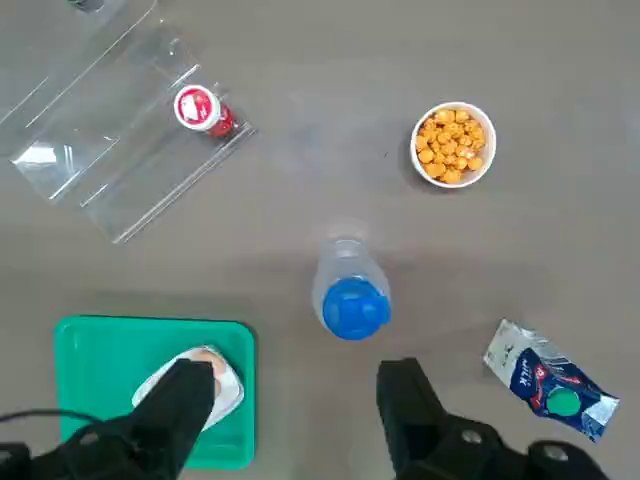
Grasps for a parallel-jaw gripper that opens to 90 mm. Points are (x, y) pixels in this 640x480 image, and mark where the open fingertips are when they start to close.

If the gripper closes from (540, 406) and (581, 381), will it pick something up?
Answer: No

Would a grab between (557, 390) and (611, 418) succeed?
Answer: No

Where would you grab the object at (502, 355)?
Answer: [[529, 413], [592, 374]]

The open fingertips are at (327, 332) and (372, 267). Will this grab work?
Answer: Yes

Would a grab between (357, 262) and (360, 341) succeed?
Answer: Yes

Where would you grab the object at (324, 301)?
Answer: [[310, 304], [394, 294]]

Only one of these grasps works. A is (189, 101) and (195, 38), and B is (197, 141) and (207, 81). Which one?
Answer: B

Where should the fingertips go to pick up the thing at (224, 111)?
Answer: [[192, 136], [216, 86]]

